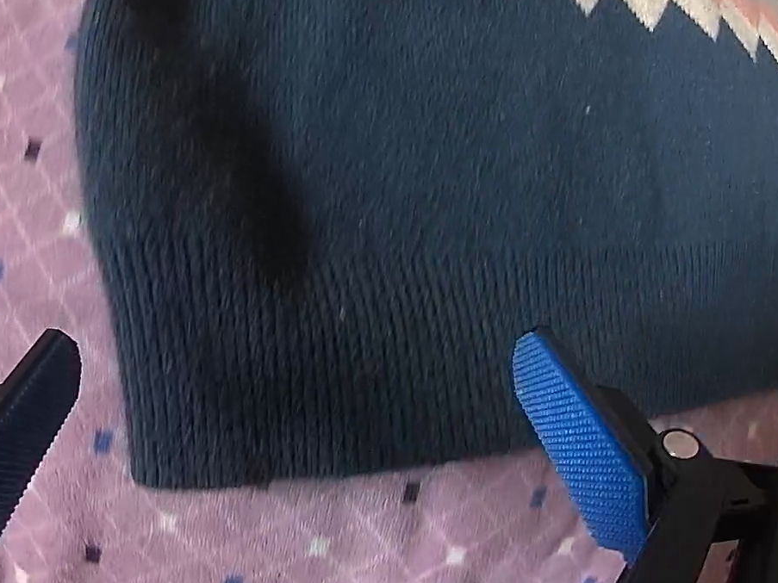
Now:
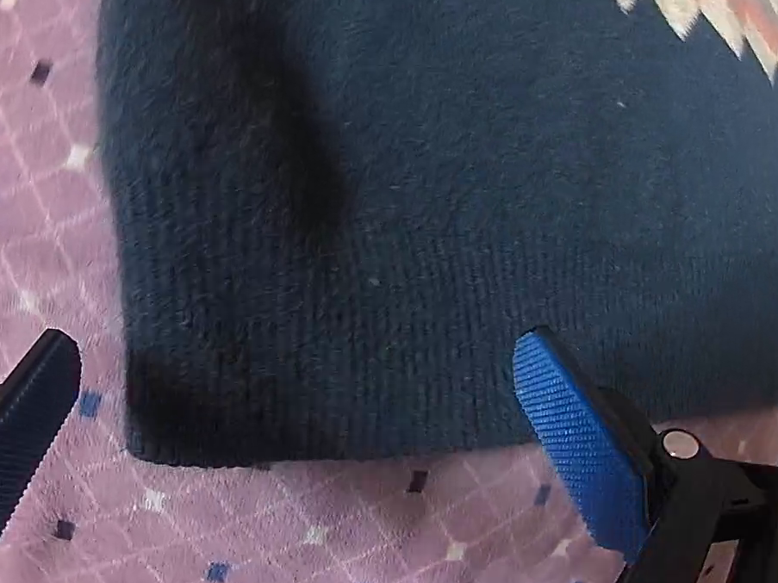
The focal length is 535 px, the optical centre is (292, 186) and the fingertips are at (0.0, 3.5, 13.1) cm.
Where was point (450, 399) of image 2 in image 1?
[425, 416]
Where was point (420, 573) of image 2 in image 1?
[422, 578]
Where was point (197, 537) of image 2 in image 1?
[210, 554]
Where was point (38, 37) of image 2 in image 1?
[26, 117]
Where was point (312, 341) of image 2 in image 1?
[287, 374]
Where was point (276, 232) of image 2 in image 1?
[244, 280]
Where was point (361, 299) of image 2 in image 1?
[332, 331]
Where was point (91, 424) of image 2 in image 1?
[106, 458]
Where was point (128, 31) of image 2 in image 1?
[97, 113]
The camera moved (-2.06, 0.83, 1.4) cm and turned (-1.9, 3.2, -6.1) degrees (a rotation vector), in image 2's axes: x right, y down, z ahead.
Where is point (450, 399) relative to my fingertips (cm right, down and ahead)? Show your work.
Match in image 1: (425, 416)
Lens distortion: large, but it mostly cancels out here
With the camera's turn undone = (425, 416) rotated by (1.9, -3.2, 6.1) degrees = (369, 404)
Disparity in x = 369 − 450 = -81 px
Pixels from centre = 369 − 292 = 77 px
Depth = (focal length × move right − pixels from centre × move ahead) ÷ disparity = (535 × (-2.06) − 77 × 1.4) ÷ (-81) = (-1102.1 − 107.8) ÷ (-81) = -1209.9 ÷ (-81) = 14.9 cm
Right of the camera ≈ 4.8 cm
Down from the camera ≈ 6.5 cm
From the fingertips = (right, down, depth) − fingertips = (4.8, 6.5, 14.9) − (0.0, 3.5, 13.1) = (4.8, 3.0, 1.8) cm
Would the fingertips close on that exact spot? no
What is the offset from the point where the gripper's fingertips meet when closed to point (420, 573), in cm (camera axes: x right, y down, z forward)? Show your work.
Match in image 1: (422, 578)
Lens distortion: too large to triangulate
Depth ≈ 15.0 cm
Right of the camera ≈ 4.6 cm
Down from the camera ≈ 13.9 cm
From the fingertips = (right, down, depth) − fingertips = (4.6, 13.9, 15.0) − (0.0, 3.5, 13.1) = (4.6, 10.4, 1.9) cm
Would the fingertips close on that exact spot? no
